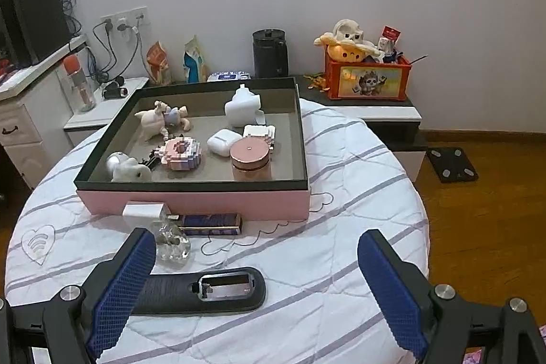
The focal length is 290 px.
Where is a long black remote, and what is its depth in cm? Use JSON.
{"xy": [208, 291], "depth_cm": 25.2}
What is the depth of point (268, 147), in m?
0.33
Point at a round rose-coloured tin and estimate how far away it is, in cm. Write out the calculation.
Position in the image: (251, 155)
Endpoints: (231, 159), (269, 158)
Size in pixels = √((269 − 231)² + (159 − 158)²) = 38 px
Actual size ≈ 4.2 cm
Depth = focal length × actual size / size in pixels = 290 × 4.2 / 38 = 32.1 cm
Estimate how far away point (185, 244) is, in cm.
29.0
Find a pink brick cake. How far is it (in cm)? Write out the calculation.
Position in the image: (181, 155)
Endpoints: (159, 153), (201, 153)
Size in pixels = 201 − 159 = 42 px
Actual size ≈ 5.7 cm
Depth = focal length × actual size / size in pixels = 290 × 5.7 / 42 = 39.4 cm
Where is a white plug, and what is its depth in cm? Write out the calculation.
Position in the image: (244, 109)
Endpoints: (224, 110), (260, 102)
Size in pixels = √((260 − 224)² + (110 − 102)²) = 37 px
Actual size ≈ 5.5 cm
Depth = focal length × actual size / size in pixels = 290 × 5.5 / 37 = 43.1 cm
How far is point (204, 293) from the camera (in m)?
0.25
